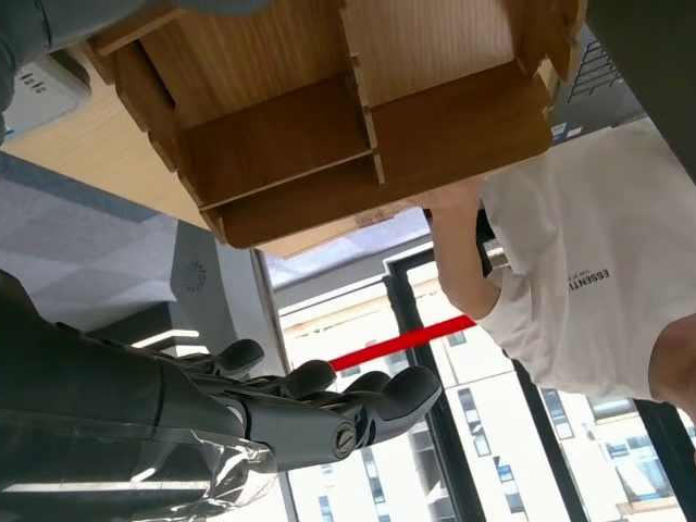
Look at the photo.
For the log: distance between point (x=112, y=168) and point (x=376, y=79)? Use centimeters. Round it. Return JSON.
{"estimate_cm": 25}

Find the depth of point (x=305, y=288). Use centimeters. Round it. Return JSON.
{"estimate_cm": 403}

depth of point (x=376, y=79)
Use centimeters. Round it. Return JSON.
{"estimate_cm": 27}

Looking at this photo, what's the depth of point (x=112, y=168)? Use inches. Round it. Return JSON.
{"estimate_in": 15}

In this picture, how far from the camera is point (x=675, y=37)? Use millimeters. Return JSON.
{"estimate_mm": 292}

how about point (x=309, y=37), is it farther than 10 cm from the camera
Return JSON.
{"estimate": true}

